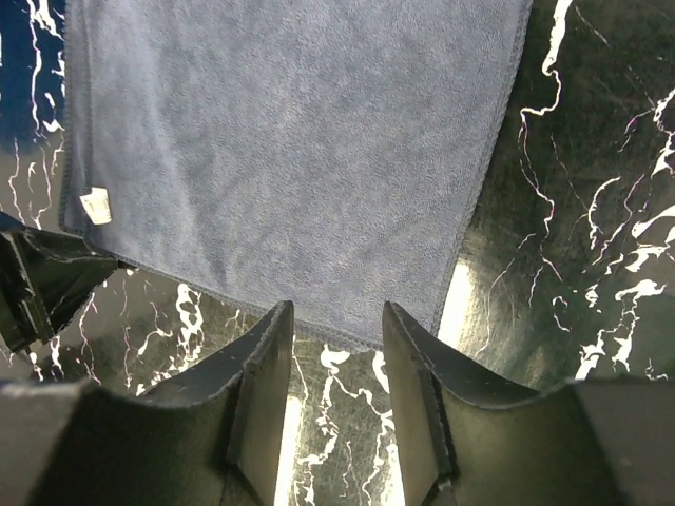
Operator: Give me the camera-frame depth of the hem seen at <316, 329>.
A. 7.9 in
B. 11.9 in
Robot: B
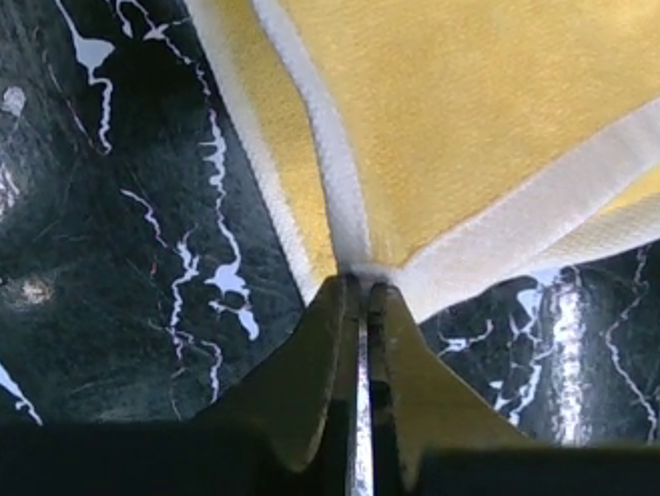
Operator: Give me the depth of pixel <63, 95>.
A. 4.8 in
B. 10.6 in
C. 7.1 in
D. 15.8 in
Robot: C
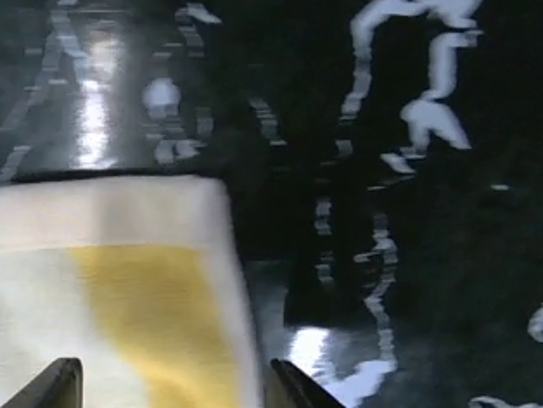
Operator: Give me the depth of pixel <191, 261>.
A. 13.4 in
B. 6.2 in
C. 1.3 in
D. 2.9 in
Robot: B
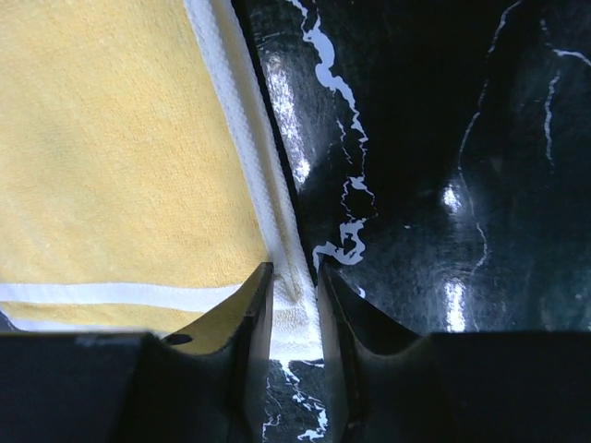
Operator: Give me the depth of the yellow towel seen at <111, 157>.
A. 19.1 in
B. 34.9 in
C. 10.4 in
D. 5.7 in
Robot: D
